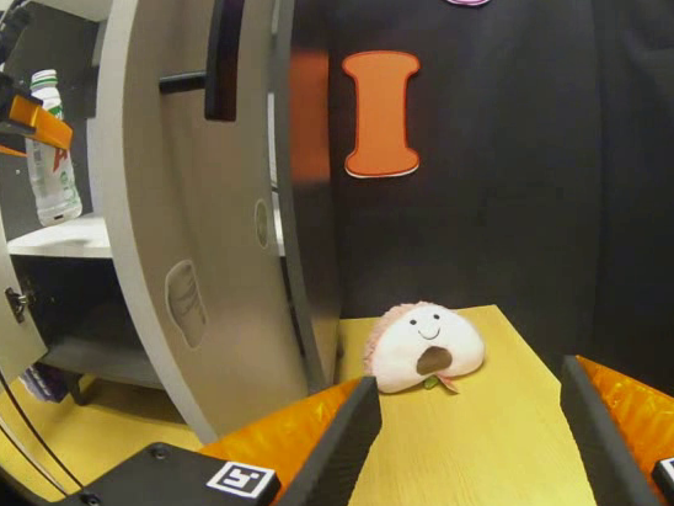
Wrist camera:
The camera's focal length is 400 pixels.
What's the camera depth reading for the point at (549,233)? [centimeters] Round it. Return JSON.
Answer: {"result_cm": 84}
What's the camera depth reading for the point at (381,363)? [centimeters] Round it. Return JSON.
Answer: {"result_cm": 61}
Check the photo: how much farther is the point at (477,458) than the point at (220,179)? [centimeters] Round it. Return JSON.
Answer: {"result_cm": 18}
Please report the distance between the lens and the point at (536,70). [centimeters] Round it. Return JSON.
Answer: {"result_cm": 74}
